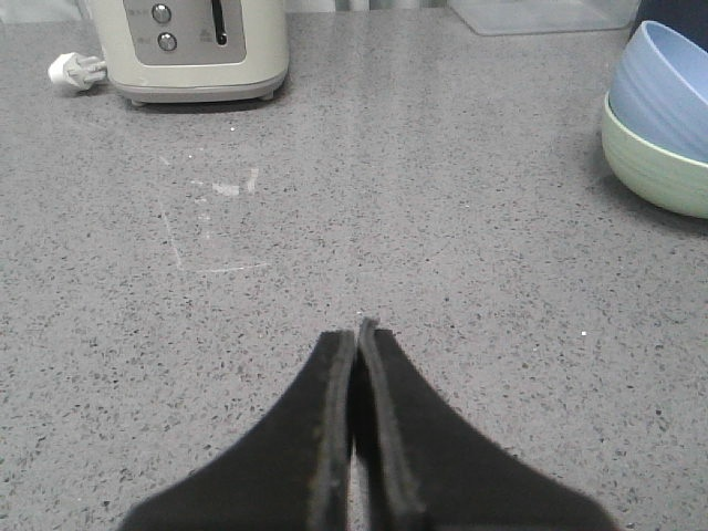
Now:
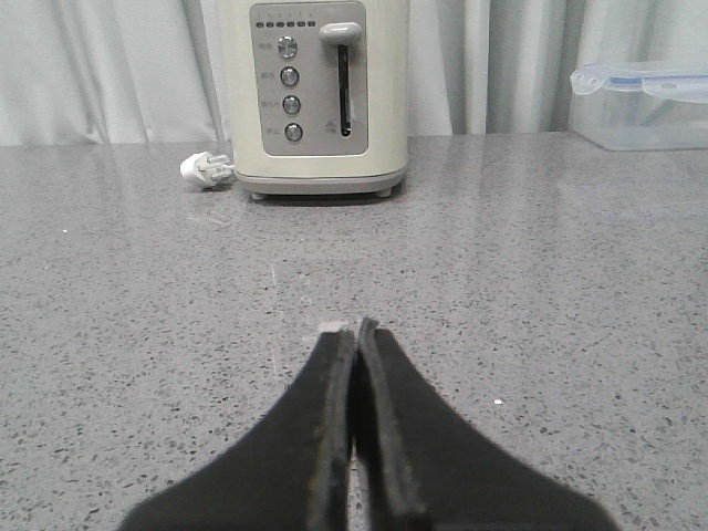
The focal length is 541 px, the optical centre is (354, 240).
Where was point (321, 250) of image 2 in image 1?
[208, 168]
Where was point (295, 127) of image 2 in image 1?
[169, 37]
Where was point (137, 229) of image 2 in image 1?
[15, 149]
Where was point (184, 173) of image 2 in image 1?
[53, 76]
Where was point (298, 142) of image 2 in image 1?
[173, 51]
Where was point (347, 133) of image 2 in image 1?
[224, 41]
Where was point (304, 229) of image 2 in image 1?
[190, 143]
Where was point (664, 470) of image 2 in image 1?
[468, 356]
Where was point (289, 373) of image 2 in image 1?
[189, 302]
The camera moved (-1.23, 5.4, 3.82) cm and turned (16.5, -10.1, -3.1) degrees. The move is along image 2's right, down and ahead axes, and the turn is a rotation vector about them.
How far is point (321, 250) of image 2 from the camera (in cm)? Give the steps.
In image 1: (208, 168)
Lens distortion: small
Without the rotation = (208, 168) rotated by (-16.5, 10.1, 3.1) degrees = (307, 320)
Disparity in y = 320 - 250 = 70 px
Pixels from centre = 320 - 240 = 80 px
Depth = (focal length * move down - pixels from centre * move ahead) / disparity = (541 * 5.4 - 80 * 3.82) / 70 = (2921.4 - 305.6) / 70 = 2615.8 / 70 = 37.4 cm
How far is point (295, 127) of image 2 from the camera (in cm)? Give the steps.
In image 1: (169, 37)
Lens distortion: small
Without the rotation = (169, 37) rotated by (-16.5, 10.1, 3.1) degrees = (285, 200)
Disparity in y = 200 - 127 = 73 px
Pixels from centre = 200 - 240 = -40 px
Depth = (focal length * move down - pixels from centre * move ahead) / disparity = (541 * 5.4 - (-40) * 3.82) / 73 = (2921.4 - (-152.8)) / 73 = 3074.2 / 73 = 42.1 cm
